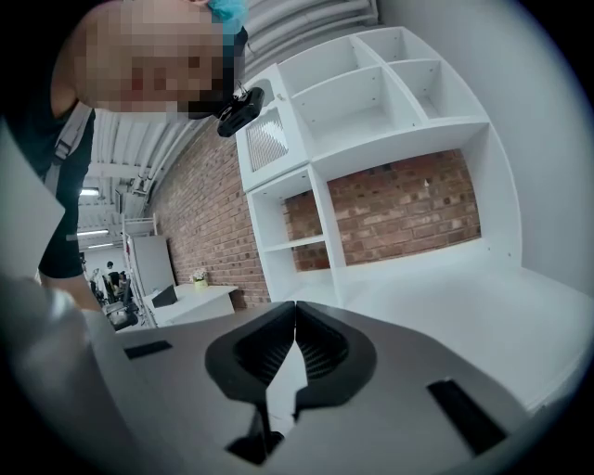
Can you tell how far point (301, 226) is from the camera, in inches?

31.2

Which of point (206, 198) and point (257, 276) is at the front, depth-wise?

point (257, 276)

Please identify which of point (367, 214) and point (309, 297) is nearest the camera.

point (309, 297)

If you measured from the camera, would point (406, 179) or point (386, 140) be closer?

point (386, 140)

Checking: how far is point (386, 140) from point (206, 198), in inches?

55.2

